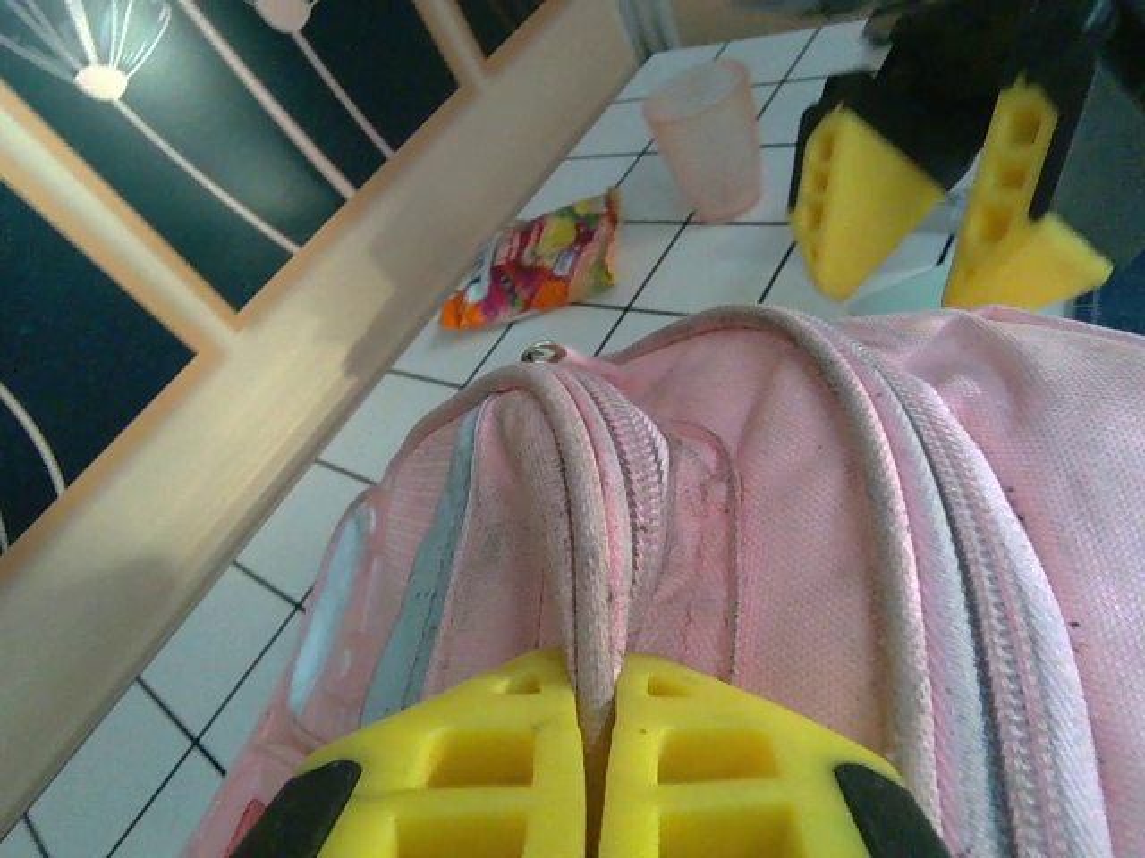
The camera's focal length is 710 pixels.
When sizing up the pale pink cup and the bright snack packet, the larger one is the bright snack packet.
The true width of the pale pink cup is 6.8 cm.
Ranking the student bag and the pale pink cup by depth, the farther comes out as the pale pink cup.
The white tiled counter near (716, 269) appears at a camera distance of 51.8 cm.
